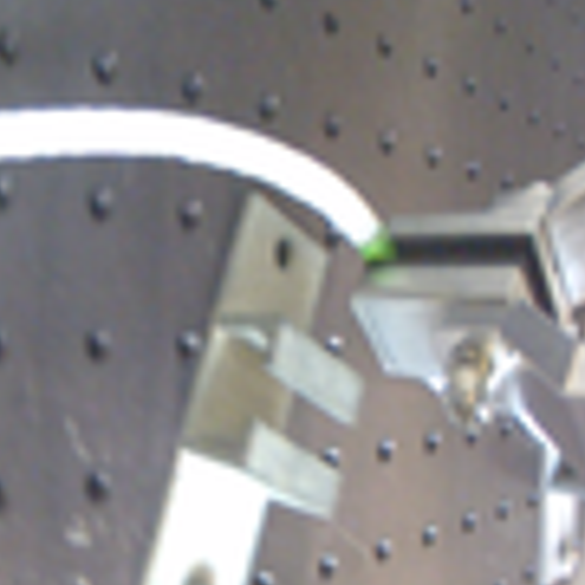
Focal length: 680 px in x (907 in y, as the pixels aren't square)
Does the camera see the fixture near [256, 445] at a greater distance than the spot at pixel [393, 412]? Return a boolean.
False
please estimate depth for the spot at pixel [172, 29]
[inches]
6.7 in.
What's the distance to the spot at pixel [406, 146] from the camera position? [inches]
9.0 in.
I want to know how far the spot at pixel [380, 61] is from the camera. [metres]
0.222 m.
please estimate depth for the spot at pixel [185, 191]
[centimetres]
17.1 cm.
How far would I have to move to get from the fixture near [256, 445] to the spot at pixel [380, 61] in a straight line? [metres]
0.117 m.
